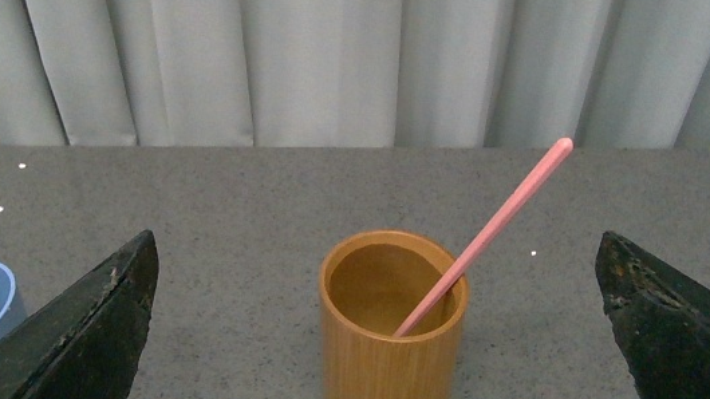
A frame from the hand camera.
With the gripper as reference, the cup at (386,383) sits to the right.
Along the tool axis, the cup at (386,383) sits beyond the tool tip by 4 inches.
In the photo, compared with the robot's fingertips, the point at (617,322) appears lower.
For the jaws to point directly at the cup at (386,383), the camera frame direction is down.
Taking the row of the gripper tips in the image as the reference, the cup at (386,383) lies below it.
